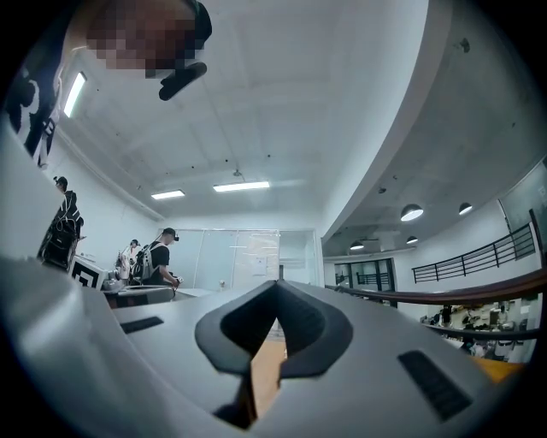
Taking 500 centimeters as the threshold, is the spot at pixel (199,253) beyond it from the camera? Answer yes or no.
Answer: no
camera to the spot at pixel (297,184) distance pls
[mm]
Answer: Roughly 3612 millimeters.
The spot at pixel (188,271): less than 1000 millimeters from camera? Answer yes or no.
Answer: no
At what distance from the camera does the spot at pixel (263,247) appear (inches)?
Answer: About 127.7 inches from the camera.
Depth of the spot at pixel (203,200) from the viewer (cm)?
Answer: It's about 395.2 centimeters away.
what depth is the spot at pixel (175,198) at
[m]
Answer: About 3.982 meters from the camera.
